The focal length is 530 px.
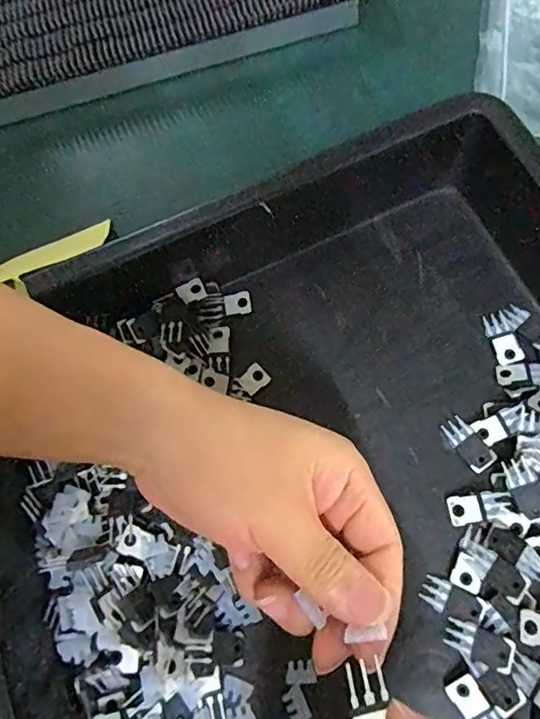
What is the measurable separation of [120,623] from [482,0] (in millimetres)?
525

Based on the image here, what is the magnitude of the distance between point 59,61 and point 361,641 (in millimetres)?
445

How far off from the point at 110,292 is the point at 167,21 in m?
0.25

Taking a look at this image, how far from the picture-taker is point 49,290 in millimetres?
297

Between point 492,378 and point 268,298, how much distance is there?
15.2 centimetres

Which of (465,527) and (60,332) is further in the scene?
(465,527)

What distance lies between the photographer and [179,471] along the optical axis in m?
0.22

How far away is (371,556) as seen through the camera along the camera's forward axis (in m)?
0.23

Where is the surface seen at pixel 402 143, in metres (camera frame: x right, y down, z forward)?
(0.082, -0.134, 0.311)

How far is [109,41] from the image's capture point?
405mm

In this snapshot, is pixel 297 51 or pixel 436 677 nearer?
pixel 436 677

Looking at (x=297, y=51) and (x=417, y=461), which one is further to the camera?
(x=297, y=51)

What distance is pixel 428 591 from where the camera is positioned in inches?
11.93

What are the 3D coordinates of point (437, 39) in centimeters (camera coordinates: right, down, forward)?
(14.0, -26.8, 41.3)

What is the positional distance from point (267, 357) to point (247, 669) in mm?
173

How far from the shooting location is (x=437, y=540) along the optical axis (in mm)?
309

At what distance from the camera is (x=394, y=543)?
224 millimetres

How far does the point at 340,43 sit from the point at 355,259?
211 mm

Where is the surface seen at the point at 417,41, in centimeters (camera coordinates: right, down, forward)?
(12.4, -26.6, 41.4)

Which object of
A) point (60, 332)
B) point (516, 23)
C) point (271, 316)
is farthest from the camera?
point (516, 23)

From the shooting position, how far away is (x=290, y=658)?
0.994 feet

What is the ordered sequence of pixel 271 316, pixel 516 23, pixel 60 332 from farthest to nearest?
pixel 516 23 > pixel 271 316 > pixel 60 332

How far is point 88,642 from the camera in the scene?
11.55 inches
